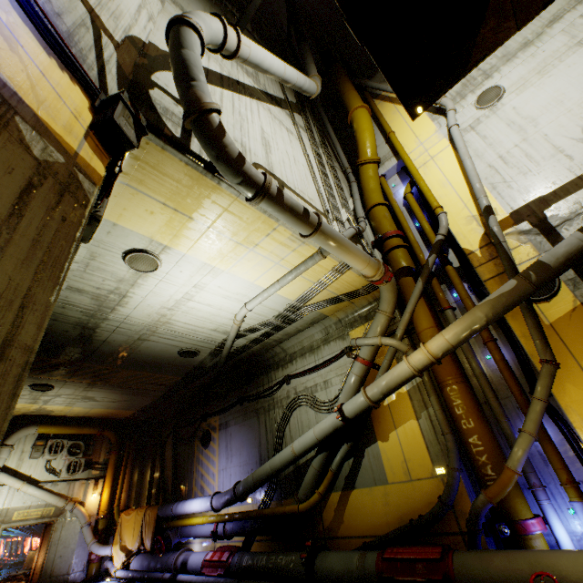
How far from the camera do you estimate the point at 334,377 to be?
10.0m

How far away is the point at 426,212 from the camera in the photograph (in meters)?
10.1

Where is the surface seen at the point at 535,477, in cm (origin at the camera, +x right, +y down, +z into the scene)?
(492, 376, 589)

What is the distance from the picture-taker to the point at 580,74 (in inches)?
302

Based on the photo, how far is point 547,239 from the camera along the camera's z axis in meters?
7.01

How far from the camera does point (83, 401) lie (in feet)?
47.7

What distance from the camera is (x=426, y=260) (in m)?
8.60

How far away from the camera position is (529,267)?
6.08 meters

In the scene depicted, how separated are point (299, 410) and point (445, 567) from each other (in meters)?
5.90

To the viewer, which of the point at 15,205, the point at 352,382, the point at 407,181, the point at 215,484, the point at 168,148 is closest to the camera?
the point at 15,205

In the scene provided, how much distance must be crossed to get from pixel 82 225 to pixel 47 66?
5.60 ft

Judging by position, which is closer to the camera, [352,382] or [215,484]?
[352,382]

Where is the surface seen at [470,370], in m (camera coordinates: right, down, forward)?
(4.69, 2.06, 7.64)

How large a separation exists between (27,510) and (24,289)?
18347 millimetres

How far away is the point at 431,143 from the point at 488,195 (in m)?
3.32

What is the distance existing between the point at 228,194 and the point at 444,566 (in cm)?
820

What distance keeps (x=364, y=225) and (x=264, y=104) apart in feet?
16.9

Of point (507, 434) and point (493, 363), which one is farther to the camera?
point (493, 363)

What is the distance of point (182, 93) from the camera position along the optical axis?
457cm

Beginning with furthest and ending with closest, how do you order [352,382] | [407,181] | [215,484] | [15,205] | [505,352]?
[215,484], [407,181], [352,382], [505,352], [15,205]

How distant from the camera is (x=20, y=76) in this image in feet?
8.90

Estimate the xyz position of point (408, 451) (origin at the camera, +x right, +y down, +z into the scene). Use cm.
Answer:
(307, 419, 764)
